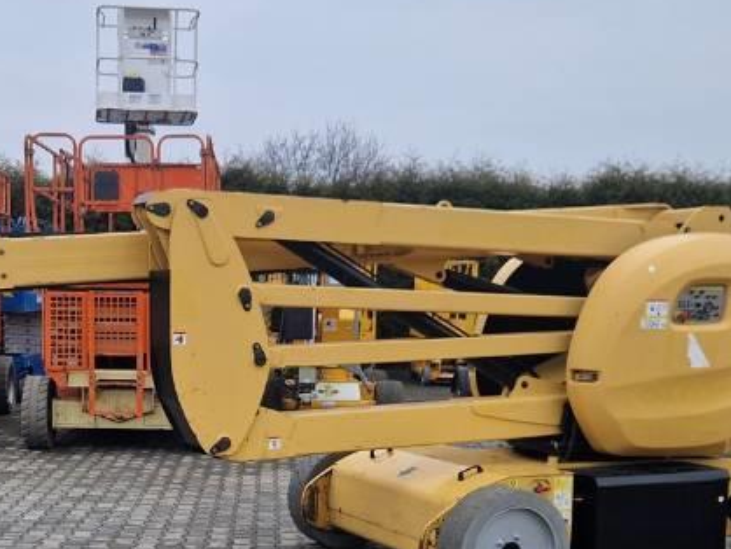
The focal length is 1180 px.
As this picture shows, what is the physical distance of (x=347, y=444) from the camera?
6.44m

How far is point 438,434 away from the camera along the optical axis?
6745mm

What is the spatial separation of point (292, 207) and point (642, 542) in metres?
2.80

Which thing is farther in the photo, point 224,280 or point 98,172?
point 98,172

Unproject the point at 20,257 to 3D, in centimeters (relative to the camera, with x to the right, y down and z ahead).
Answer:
(-170, -9, 574)

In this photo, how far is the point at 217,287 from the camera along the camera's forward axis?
19.7ft

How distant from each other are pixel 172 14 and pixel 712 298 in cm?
1464

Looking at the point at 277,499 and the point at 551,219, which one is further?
the point at 277,499

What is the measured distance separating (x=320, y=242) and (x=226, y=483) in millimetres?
4904

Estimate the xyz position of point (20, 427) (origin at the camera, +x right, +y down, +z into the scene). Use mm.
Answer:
(-4095, 1792, 13598)

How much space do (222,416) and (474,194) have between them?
86.8ft

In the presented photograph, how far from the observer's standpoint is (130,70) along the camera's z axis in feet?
65.3

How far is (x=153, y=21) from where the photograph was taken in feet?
65.7

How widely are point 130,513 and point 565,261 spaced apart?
3918 millimetres

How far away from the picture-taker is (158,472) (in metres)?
11.1

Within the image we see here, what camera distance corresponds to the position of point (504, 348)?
6901 mm

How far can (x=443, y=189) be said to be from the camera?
32.8 m

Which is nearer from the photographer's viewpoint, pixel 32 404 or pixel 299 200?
pixel 299 200

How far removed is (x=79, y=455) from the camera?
12.1 m

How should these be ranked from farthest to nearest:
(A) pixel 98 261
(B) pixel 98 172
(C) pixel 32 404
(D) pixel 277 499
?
(B) pixel 98 172
(C) pixel 32 404
(D) pixel 277 499
(A) pixel 98 261

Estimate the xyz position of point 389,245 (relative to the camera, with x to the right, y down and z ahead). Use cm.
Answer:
(11, -15, 662)

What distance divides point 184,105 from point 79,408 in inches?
334

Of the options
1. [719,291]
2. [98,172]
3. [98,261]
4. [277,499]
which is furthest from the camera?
[98,172]
